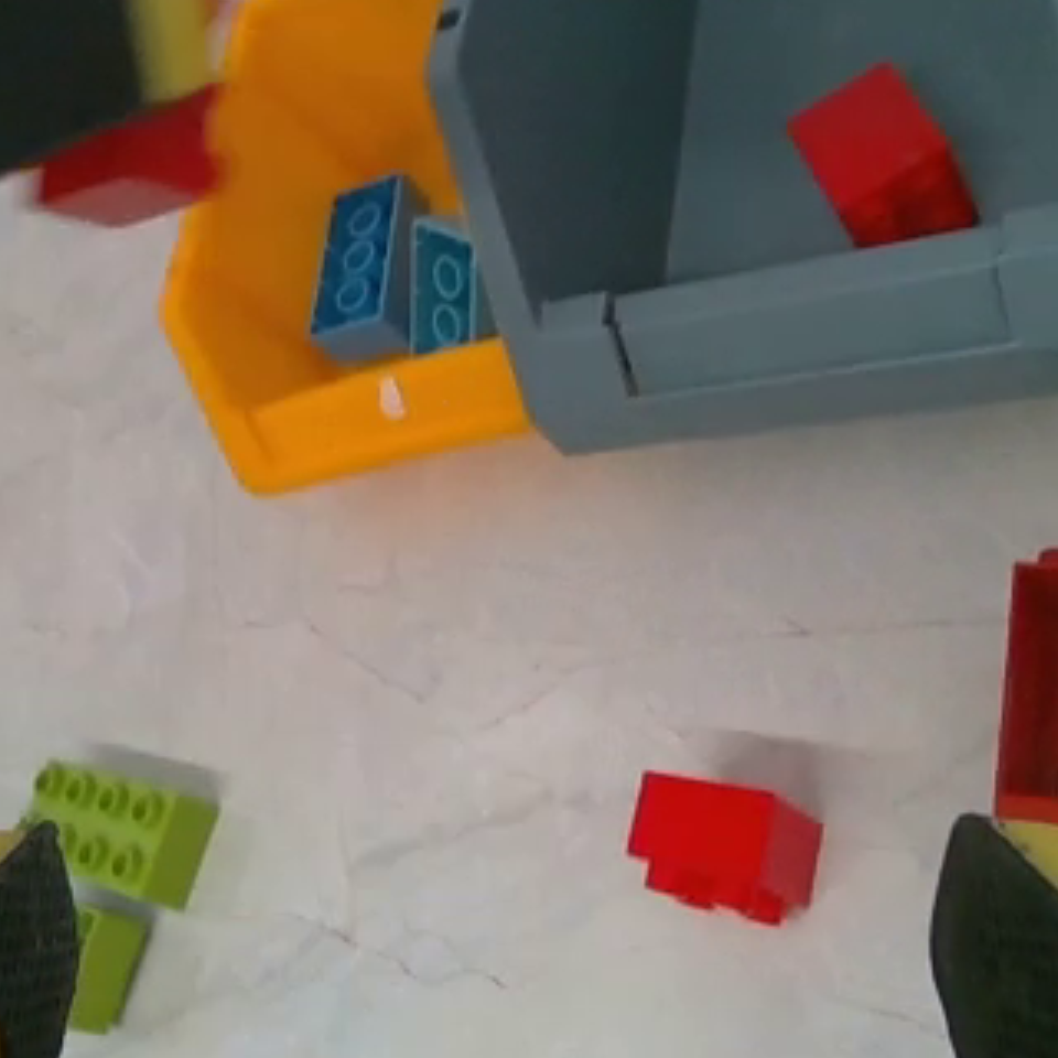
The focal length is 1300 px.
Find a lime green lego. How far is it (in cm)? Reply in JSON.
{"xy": [133, 831], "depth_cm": 38.4}
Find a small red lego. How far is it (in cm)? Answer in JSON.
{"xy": [874, 150], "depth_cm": 33.5}
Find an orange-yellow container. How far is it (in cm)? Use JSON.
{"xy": [322, 104], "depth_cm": 48.2}
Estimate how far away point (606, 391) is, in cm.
32.6
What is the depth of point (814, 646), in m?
0.317
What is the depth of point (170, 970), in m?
0.375
